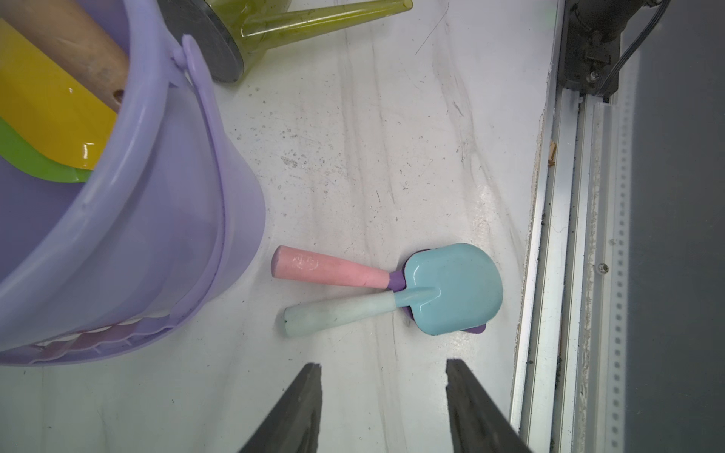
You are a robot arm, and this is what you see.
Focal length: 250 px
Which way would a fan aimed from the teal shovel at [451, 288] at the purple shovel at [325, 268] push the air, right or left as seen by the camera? left
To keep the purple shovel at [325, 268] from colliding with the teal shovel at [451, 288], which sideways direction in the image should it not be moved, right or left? right
